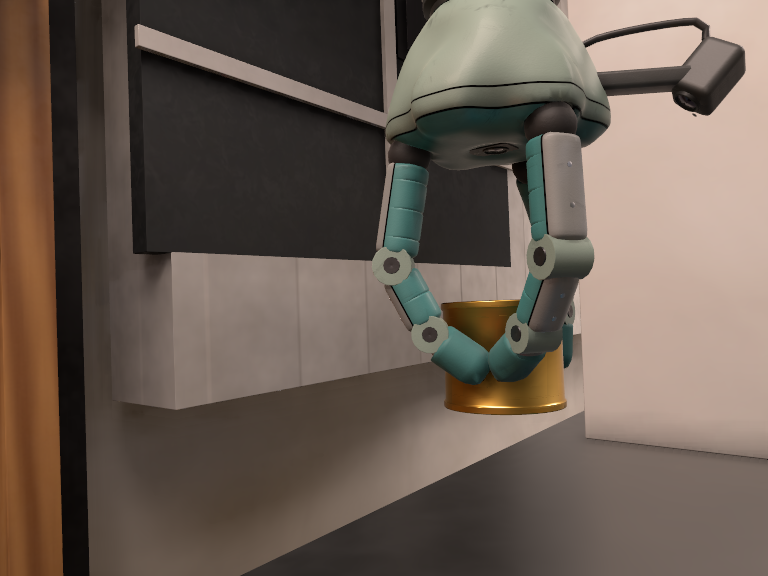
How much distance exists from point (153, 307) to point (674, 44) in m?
0.987

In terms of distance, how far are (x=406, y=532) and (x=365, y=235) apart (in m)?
1.153

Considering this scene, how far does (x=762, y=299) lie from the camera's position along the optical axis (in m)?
0.677

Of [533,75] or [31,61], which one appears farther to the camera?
[31,61]

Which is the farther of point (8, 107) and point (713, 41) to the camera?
point (8, 107)

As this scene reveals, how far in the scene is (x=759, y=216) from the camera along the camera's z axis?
2.223ft

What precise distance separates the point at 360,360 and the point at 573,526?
1084 millimetres

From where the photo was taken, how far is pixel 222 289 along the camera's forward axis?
123.0 cm

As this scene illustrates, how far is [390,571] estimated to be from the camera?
43.2cm

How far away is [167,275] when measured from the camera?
3.767 feet

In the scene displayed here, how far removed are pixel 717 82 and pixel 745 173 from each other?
53.1cm

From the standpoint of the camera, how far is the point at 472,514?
0.539 m

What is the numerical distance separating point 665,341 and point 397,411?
5.622 ft

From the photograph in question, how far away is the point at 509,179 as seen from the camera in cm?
229.9

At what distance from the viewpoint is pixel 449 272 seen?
192.8cm

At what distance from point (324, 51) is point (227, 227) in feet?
1.847

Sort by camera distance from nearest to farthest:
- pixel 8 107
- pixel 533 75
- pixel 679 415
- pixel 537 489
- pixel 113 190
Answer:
pixel 533 75 → pixel 537 489 → pixel 679 415 → pixel 8 107 → pixel 113 190

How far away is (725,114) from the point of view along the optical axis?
69.8cm

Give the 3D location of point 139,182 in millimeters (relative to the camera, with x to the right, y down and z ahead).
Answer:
(-457, -197, 1114)

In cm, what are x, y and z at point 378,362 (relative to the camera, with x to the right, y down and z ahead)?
(-1.5, 20.3, 162.3)

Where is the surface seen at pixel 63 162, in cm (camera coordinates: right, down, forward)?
(-55.3, -21.6, 102.8)

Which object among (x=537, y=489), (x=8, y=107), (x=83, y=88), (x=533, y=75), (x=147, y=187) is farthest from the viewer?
(x=83, y=88)

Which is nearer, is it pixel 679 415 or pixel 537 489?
pixel 537 489
